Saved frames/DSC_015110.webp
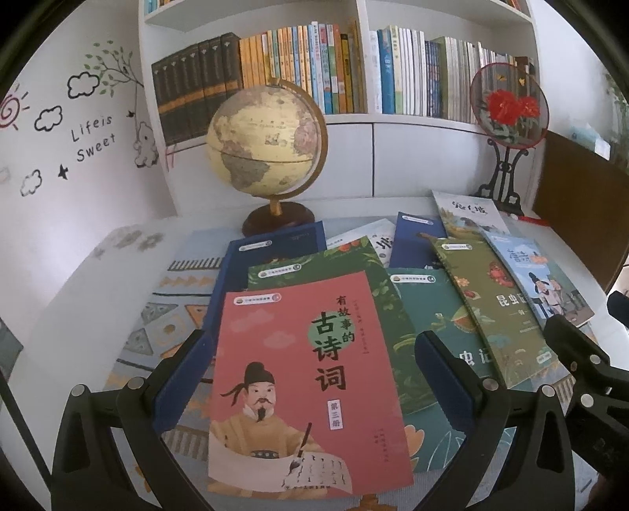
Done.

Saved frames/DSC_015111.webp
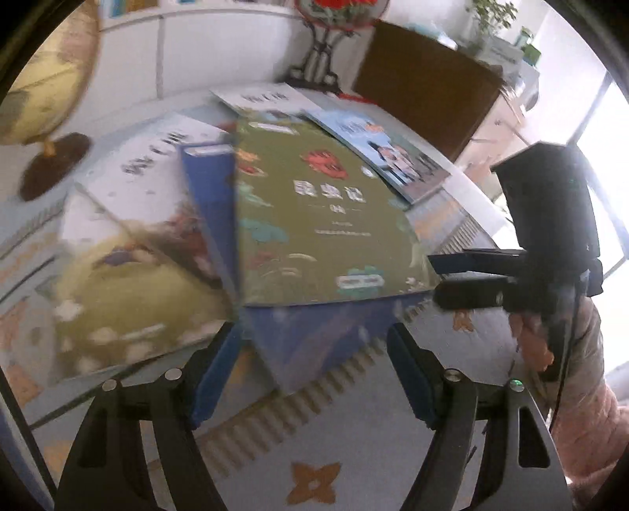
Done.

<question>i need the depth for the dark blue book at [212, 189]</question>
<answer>17.7 cm.</answer>
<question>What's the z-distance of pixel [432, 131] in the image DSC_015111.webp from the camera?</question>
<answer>45.9 cm.</answer>
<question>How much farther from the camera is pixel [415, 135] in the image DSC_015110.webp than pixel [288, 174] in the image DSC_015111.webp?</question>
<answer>23.6 cm.</answer>
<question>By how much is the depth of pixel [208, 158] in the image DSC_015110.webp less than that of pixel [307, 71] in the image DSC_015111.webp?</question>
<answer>7.5 cm.</answer>
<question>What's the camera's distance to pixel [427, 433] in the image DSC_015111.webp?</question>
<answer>13.7 cm.</answer>
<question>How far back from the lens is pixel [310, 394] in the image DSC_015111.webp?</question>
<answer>13.9 cm.</answer>
